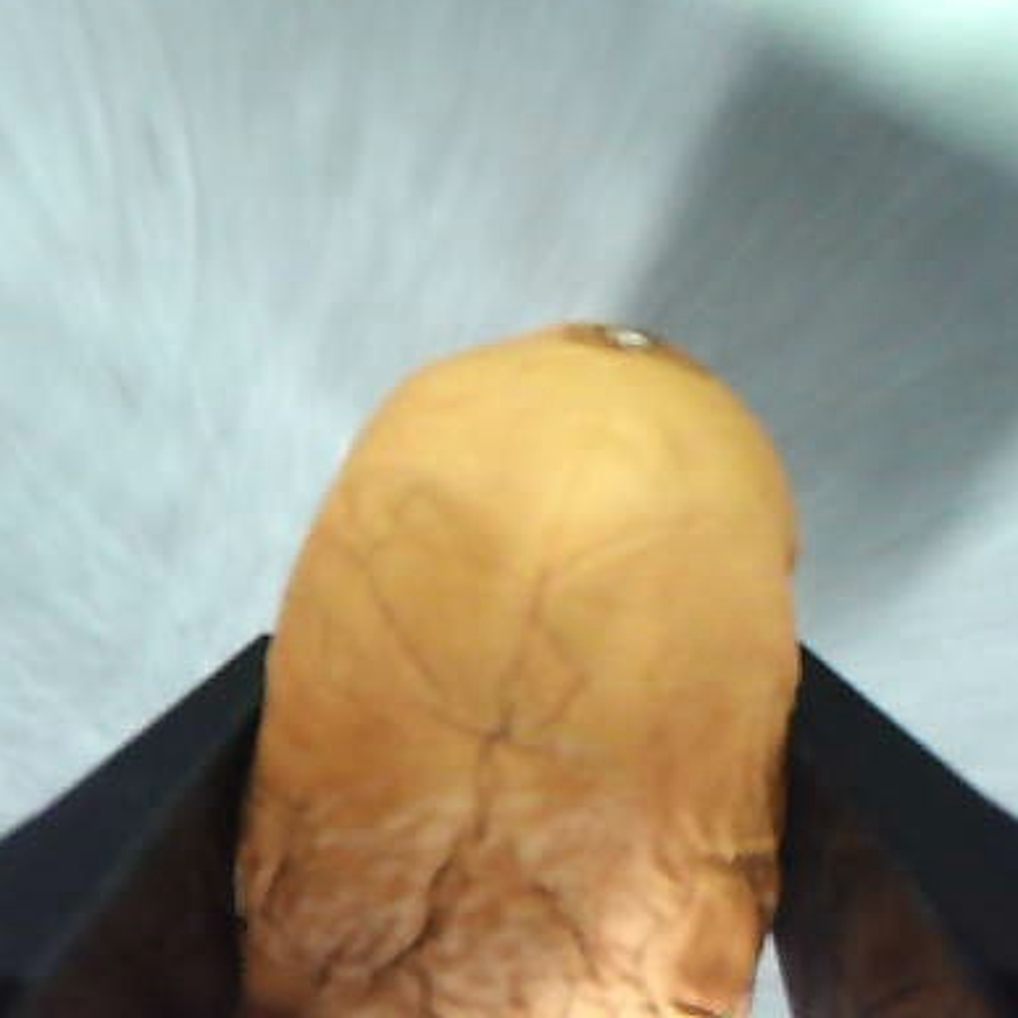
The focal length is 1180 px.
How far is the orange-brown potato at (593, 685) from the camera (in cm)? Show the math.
Real span ≈ 4.5 cm
Edges: (268, 654), (789, 704)
Apparent span = √((789 - 268)² + (704 - 654)²) = 523 px
Distance from the camera = focal length × real span / apparent span = 1180 × 4.5 / 523 = 10.2 cm
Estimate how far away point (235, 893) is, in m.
0.10
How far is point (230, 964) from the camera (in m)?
0.10
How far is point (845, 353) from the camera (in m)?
0.18
